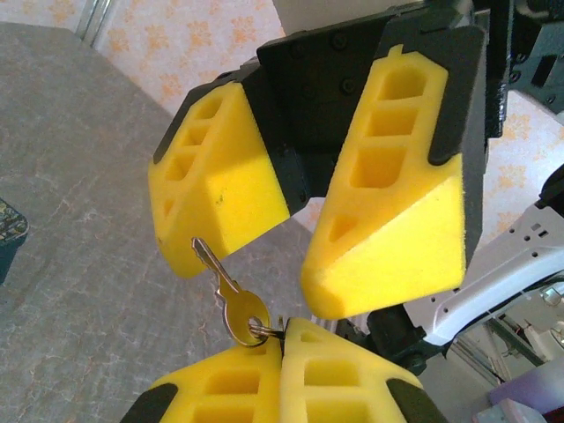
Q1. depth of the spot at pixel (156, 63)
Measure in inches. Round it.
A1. 29 inches.

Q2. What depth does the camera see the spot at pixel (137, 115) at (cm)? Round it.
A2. 64 centimetres.

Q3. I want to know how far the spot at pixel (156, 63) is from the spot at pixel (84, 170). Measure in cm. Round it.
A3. 38 centimetres.

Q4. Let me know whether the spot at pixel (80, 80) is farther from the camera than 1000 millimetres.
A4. No.

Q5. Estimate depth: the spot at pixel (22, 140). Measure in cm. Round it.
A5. 43 centimetres.

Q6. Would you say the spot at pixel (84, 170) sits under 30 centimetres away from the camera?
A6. No.

